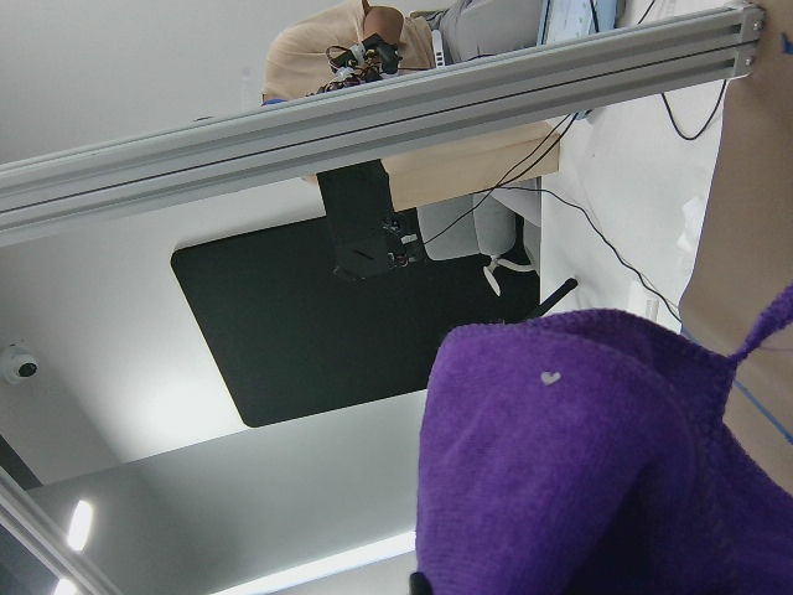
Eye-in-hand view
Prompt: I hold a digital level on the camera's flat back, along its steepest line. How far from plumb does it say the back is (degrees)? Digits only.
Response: 4

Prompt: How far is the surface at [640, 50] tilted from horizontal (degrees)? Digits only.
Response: 89

